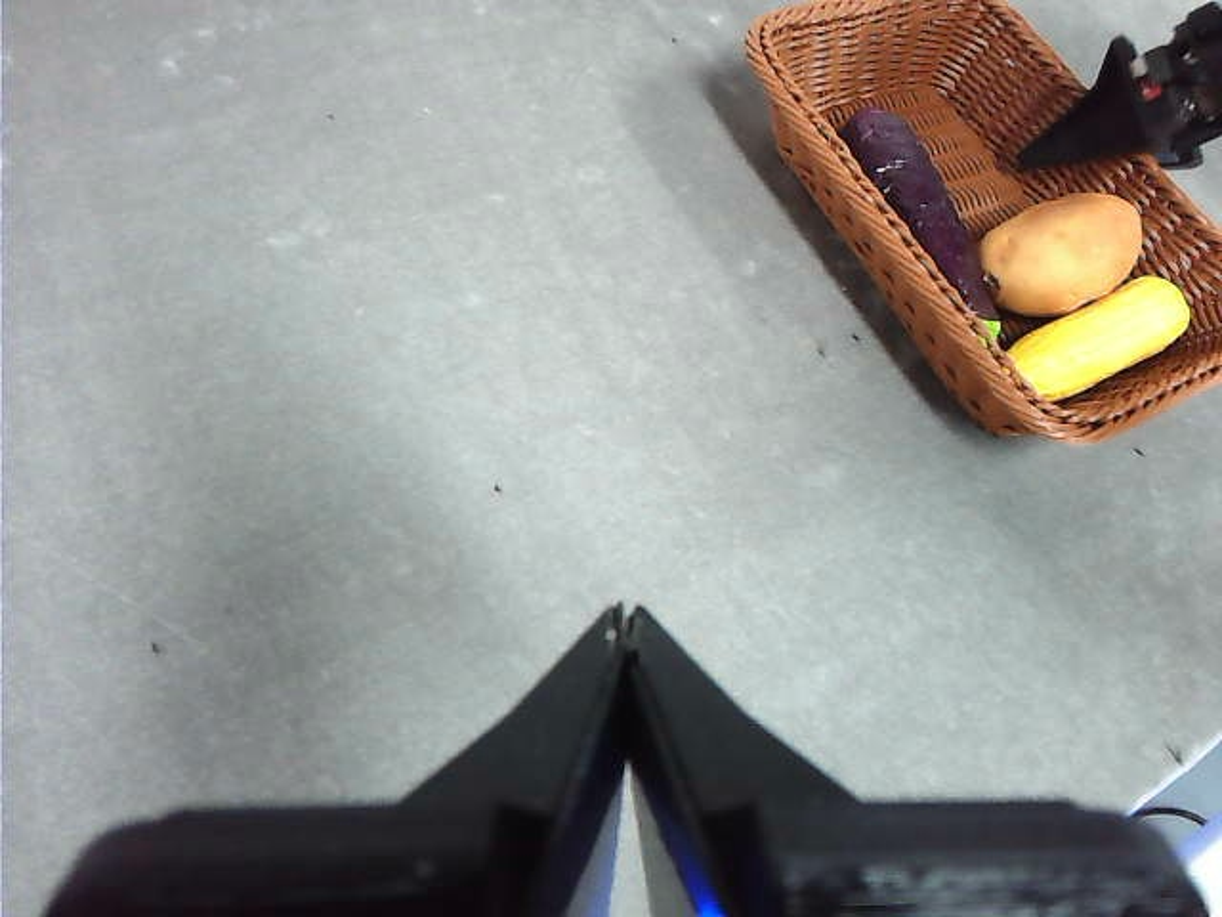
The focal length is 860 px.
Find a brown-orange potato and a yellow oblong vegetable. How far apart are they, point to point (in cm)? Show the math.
Brown-orange potato: at (1060, 255), depth ≈ 43.1 cm
Yellow oblong vegetable: at (1108, 339), depth ≈ 42.2 cm
Offset across the image ≈ 4.7 cm
Depth offset = 43.1 - 42.2 = 0.9 cm
Distance = sqrt(offset across the image^2 + depth offset^2) = sqrt(4.7^2 + 0.9^2) = 4.8 cm
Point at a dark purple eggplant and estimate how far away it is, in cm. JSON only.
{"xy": [917, 188], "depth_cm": 45.9}
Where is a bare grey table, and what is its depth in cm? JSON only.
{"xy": [384, 344], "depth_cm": 41.5}
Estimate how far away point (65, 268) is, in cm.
40.2
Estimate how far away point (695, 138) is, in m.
0.52
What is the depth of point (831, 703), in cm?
37.3
